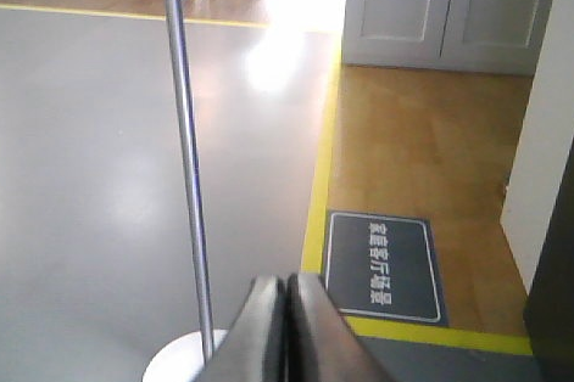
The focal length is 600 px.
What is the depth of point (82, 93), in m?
2.685
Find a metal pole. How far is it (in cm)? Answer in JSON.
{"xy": [189, 139], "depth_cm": 93.7}
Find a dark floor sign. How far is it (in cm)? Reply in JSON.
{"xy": [380, 274], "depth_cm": 159.5}
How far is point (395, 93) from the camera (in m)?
2.755
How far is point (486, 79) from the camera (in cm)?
294.0
